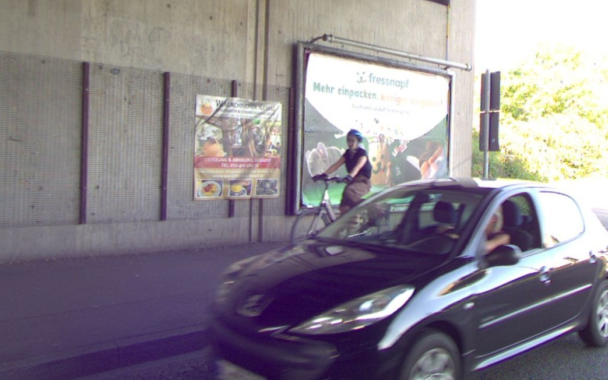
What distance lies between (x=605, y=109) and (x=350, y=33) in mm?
49785

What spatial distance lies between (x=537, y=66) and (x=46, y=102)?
6273 cm

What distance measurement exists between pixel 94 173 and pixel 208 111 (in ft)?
5.95

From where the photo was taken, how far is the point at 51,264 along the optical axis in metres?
7.09

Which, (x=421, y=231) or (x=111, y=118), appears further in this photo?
(x=111, y=118)

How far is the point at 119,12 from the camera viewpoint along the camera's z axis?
7840 mm

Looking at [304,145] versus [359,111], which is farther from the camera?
[359,111]

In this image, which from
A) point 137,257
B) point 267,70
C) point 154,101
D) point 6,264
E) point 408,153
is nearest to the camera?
point 6,264

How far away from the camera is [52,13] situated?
7.36m

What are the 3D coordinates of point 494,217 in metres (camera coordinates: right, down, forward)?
(1.53, 0.21, 4.55)

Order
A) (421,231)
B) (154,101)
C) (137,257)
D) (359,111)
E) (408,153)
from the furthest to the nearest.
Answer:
1. (408,153)
2. (359,111)
3. (154,101)
4. (137,257)
5. (421,231)

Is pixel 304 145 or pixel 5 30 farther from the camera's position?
pixel 304 145

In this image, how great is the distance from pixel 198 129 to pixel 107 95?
4.37ft

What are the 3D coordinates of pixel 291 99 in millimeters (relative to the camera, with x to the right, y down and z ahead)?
(-183, -1423, 9389)

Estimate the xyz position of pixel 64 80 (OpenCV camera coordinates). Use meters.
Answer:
(-2.97, -1.33, 7.48)

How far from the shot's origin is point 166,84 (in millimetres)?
8203

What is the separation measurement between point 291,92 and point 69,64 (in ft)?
11.0

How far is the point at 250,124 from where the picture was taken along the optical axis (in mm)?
8988

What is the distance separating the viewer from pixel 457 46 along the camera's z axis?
38.5 feet

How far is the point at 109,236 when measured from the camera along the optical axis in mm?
7922

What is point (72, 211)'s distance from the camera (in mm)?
7636

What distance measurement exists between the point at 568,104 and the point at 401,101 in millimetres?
54798

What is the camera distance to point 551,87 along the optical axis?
5502cm
